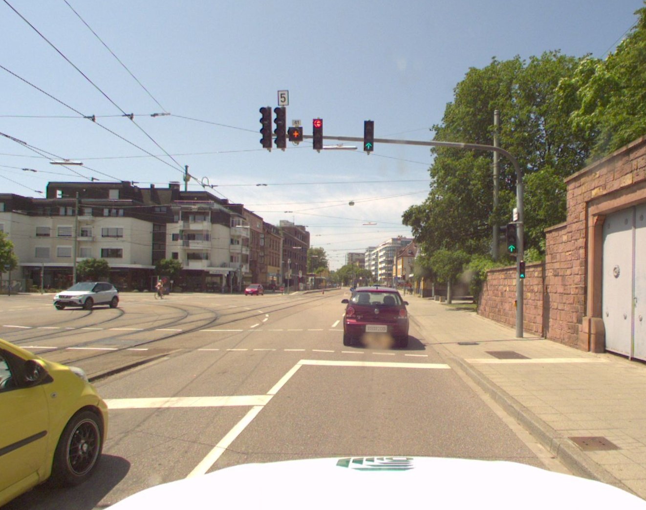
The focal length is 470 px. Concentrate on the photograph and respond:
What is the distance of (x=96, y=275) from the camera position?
204ft

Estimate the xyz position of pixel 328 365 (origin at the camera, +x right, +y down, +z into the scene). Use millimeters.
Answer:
(129, 2019, 8646)

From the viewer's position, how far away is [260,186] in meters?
20.2

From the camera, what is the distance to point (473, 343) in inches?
466

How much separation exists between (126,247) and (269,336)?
2311 inches

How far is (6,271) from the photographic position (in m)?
56.4

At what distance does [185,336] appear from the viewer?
551 inches

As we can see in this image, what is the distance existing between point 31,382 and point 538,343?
35.4 ft

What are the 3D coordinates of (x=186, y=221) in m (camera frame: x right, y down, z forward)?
(-19.23, -4.59, 70.84)

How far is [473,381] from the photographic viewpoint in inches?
291

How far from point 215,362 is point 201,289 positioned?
64.5 metres

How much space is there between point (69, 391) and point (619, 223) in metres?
9.50

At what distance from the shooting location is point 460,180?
73.0 ft

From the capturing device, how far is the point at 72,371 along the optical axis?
3.84 m

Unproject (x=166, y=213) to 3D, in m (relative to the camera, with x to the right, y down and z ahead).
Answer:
(-22.54, -5.94, 72.84)

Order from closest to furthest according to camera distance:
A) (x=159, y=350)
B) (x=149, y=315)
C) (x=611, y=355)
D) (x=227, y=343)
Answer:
(x=611, y=355) < (x=159, y=350) < (x=227, y=343) < (x=149, y=315)

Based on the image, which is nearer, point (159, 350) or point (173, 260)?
point (159, 350)

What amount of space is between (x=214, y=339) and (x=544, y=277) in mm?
9174

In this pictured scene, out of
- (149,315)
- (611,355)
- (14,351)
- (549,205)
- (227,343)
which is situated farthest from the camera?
(149,315)

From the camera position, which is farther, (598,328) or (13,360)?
(598,328)

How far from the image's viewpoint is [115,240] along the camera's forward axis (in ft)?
221

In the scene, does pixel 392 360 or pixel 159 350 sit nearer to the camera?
pixel 392 360

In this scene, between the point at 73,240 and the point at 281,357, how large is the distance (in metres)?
66.3
